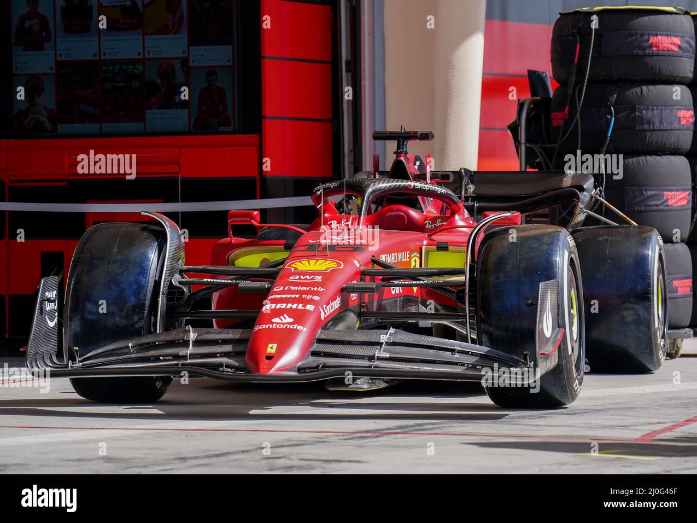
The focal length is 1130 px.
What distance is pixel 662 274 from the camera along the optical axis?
8201 millimetres

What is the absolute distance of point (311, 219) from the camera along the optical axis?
1193 centimetres

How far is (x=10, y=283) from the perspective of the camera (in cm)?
1151

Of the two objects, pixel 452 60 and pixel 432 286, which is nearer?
pixel 432 286

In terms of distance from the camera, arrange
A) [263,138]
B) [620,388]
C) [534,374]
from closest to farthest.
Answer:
[534,374] < [620,388] < [263,138]

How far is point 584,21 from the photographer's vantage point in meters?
9.84

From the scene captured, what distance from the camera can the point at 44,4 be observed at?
11.6 meters

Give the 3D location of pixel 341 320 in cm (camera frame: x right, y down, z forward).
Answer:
(-4, 30, 582)

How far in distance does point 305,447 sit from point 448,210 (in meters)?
4.55

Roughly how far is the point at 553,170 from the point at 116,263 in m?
4.91

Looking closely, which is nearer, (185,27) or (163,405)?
(163,405)

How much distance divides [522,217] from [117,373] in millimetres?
5535

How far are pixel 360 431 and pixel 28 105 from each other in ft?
26.6

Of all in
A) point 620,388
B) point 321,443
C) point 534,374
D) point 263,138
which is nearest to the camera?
point 321,443

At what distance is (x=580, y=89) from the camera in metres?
9.85

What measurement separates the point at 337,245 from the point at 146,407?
1.35 meters

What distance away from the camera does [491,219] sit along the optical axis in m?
5.89

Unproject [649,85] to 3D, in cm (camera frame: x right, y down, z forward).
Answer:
(261, -153, 983)

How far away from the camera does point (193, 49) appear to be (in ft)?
37.7

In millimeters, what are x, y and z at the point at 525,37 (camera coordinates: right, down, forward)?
(1974, -2495, 12600)

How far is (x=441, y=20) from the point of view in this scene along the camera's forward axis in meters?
11.4

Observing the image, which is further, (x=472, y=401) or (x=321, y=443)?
(x=472, y=401)

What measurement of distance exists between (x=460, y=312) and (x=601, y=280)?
1406 millimetres
